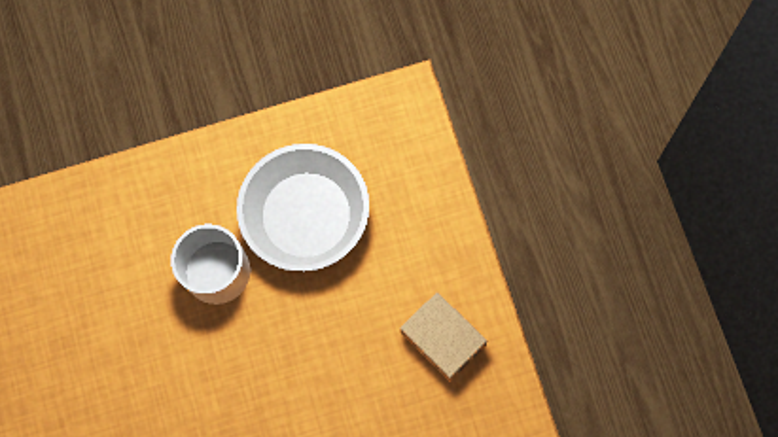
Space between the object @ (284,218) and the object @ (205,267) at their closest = 0.005 m
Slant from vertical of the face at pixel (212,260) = 90 degrees
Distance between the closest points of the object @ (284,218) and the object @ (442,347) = 0.070 m
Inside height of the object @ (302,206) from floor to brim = 0.024 m
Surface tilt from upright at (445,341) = 90 degrees
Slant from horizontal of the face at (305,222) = 0 degrees
